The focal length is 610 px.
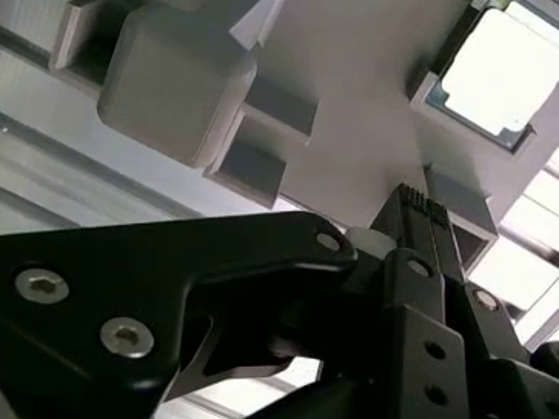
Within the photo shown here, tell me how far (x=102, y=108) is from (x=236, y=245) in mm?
61

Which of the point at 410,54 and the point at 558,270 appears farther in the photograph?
the point at 558,270

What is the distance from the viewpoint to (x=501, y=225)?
30.7 centimetres

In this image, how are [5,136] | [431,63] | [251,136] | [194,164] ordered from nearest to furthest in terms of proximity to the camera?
[194,164], [431,63], [251,136], [5,136]

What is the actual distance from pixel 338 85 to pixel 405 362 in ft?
0.68

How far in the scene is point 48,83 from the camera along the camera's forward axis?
30.3 cm

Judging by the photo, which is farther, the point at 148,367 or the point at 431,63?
the point at 431,63

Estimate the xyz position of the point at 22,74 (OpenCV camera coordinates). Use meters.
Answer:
(-0.117, -0.061, 0.302)

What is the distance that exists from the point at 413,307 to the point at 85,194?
0.832 feet

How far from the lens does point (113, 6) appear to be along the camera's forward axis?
267 millimetres

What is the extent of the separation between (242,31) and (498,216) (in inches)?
6.82

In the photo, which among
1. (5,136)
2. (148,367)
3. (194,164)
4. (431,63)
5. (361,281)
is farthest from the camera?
(5,136)

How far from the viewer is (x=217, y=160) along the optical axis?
0.26 metres

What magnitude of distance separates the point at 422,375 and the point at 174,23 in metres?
0.10

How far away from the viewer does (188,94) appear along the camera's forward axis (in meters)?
0.14

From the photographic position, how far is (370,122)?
28.4 centimetres

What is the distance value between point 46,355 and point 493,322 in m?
0.08

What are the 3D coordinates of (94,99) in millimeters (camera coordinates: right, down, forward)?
(-86, -51, 303)

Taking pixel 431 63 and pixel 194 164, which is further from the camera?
pixel 431 63

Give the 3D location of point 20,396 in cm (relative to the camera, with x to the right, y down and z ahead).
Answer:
(-3.1, 2.3, 7.6)

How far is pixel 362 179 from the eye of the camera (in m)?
0.30

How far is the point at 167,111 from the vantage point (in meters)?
0.14

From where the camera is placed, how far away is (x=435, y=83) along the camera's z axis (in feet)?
0.85
